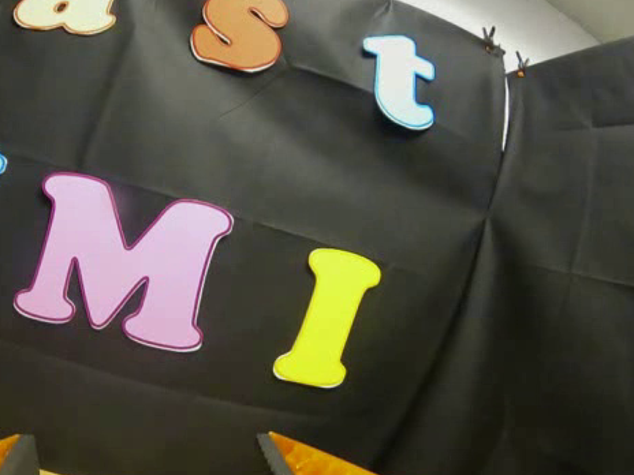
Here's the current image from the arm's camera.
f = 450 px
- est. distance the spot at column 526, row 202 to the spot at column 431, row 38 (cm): 51.7
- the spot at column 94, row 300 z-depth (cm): 70.0
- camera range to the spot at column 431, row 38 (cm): 105.5
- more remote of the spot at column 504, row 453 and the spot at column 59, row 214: spot at column 504, row 453
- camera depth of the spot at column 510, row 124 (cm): 109.5
